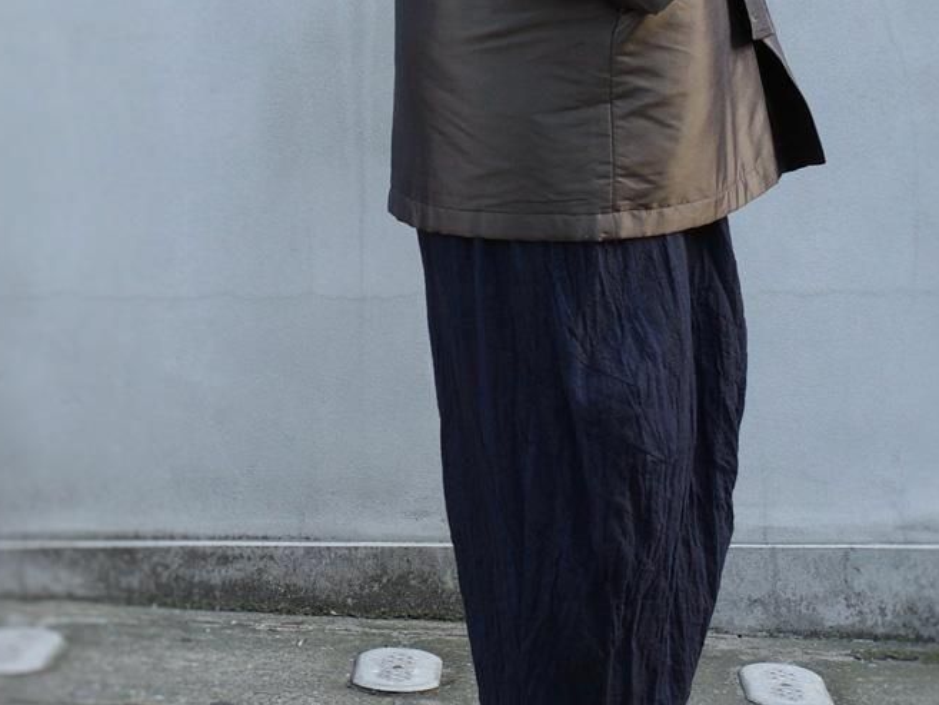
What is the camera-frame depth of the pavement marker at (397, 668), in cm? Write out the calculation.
Edges: (351, 670), (442, 670)
Physical size across the view ≈ 13.7 cm
Size in the image = 442 - 351 = 91 px
Focal length ≈ 1850 px
Distance from the camera = focal length * physical size / size in the image = 1850 * 13.7 / 91 = 278.5 cm
